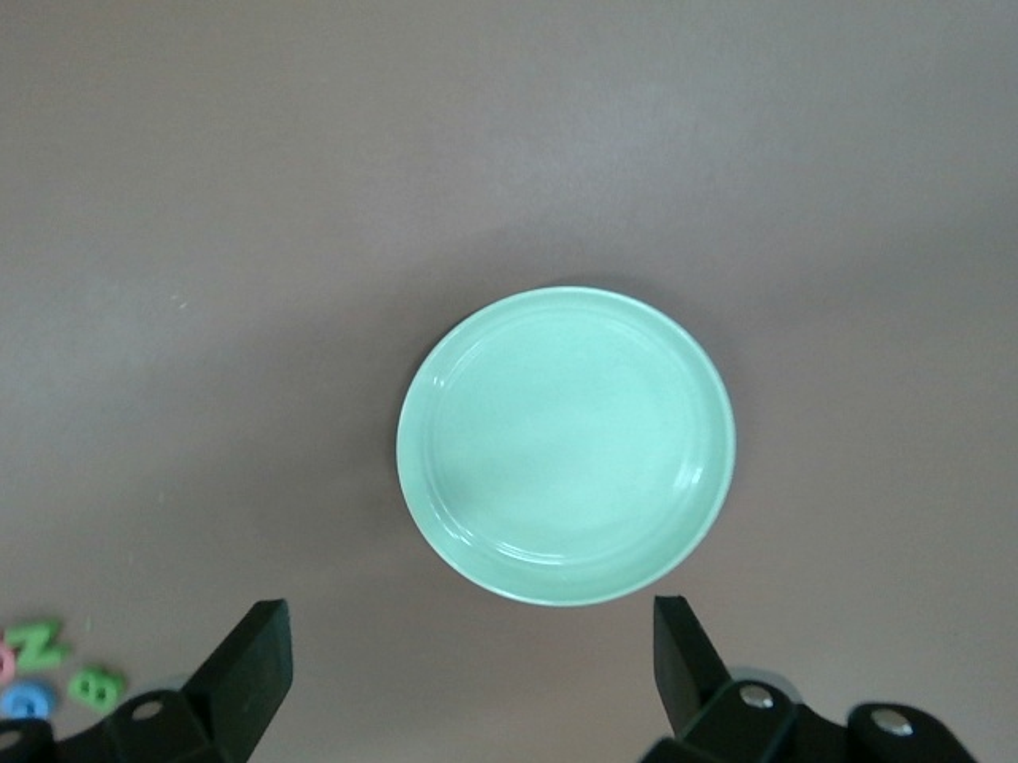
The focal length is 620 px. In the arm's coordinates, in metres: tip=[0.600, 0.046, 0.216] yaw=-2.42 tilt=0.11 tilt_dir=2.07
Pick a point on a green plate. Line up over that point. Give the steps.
Green plate: pixel (567, 436)
Where the gripper would land: (499, 403)
Gap right in the image ≈ 0.041 m
Gap up in the image ≈ -0.021 m
Image right, in the arm's axes = (cos(yaw), sin(yaw)) = (cos(-2.42), sin(-2.42)) = (-0.751, -0.661)
Image up, in the arm's axes = (-sin(yaw), cos(yaw)) = (0.661, -0.751)
Move = gap right × image right + gap up × image up = 0.041 × (-0.751, -0.661) + (-0.021) × (0.661, -0.751) = (-0.045, -0.011) m
Target = tip + move = (0.600, 0.046) + (-0.045, -0.011) = (0.555, 0.035) m
Distance to move = √((-0.045)² + (-0.011)²) = 0.046 m
Lined up already (within 0.02 m)? 0.046 ≥ 0.02, so no
